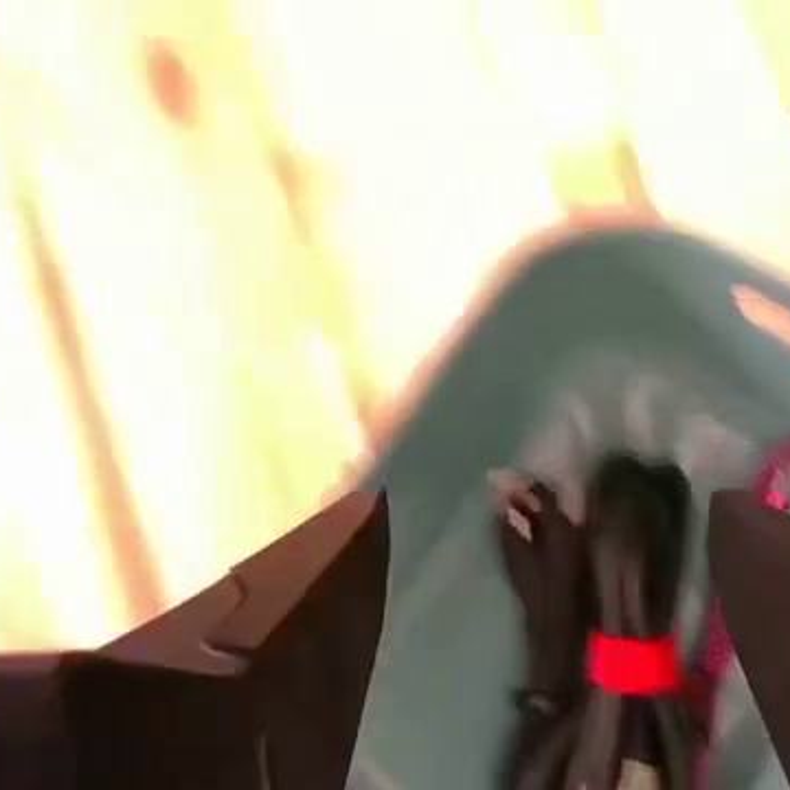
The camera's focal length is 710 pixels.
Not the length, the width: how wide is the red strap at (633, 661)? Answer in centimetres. Best guess: 1.6 cm.
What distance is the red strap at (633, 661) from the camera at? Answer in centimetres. Roughly 20.5 cm.
